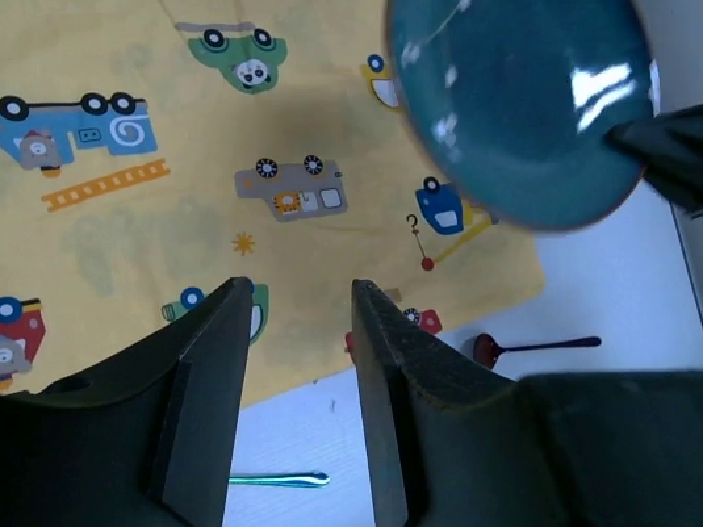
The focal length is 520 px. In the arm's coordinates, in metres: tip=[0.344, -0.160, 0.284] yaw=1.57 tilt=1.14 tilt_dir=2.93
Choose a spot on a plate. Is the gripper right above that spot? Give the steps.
Plate: pixel (519, 50)
Spot straight below the gripper: (160, 318)
Gap right in the picture: about 0.190 m
Gap up in the picture: about 0.168 m
Picture right, in the arm's axes = (cos(yaw), sin(yaw)) = (cos(1.57), sin(1.57)) = (0.001, 1.000)
Picture up, in the arm's axes = (-sin(yaw), cos(yaw)) = (-1.000, 0.001)
Move = gap right * picture right + gap up * picture up = 0.190 * (0.001, 1.000) + 0.168 * (-1.000, 0.001) = (-0.168, 0.190) m
Goal = tip + move = (0.344, -0.160) + (-0.168, 0.190) = (0.176, 0.030) m
Distance to move = sqrt((-0.168)^2 + 0.190^2) = 0.254 m
Lined up (within 0.02 m)? 0.254 >= 0.02, so no
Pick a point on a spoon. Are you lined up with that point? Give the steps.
Spoon: pixel (488, 350)
Spot straight below the gripper: (160, 318)
Gap right in the picture: about 0.316 m
Gap up in the picture: about -0.028 m
Picture right, in the arm's axes = (cos(yaw), sin(yaw)) = (cos(1.57), sin(1.57)) = (0.001, 1.000)
Picture up, in the arm's axes = (-sin(yaw), cos(yaw)) = (-1.000, 0.001)
Move = gap right * picture right + gap up * picture up = 0.316 * (0.001, 1.000) + (-0.028) * (-1.000, 0.001) = (0.028, 0.316) m
Goal = tip + move = (0.344, -0.160) + (0.028, 0.316) = (0.372, 0.156) m
Distance to move = sqrt(0.028^2 + 0.316^2) = 0.317 m
Lined up (within 0.02 m)? 0.317 >= 0.02, so no
